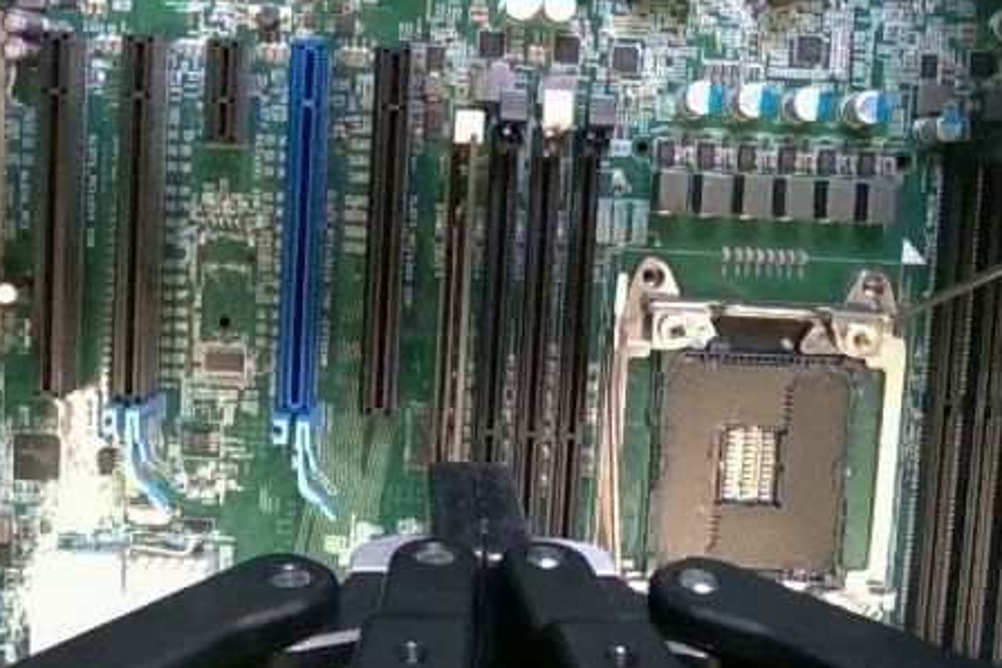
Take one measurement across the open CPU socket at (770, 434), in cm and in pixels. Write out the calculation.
Physical span: about 6.4 cm
Edges: (651, 429), (897, 441)
Span in the image = sqrt((897 - 651)^2 + (441 - 429)^2) = 246 px
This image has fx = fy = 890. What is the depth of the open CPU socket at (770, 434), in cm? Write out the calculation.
Depth = focal length * physical span / span in the image = 890 * 6.4 / 246 = 23.2 cm
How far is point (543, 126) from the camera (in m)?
0.203
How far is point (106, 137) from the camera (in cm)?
21.9
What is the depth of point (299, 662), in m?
0.097
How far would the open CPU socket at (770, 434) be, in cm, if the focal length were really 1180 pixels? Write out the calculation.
Depth = focal length * physical span / span in the image = 1180 * 6.4 / 246 = 30.7 cm
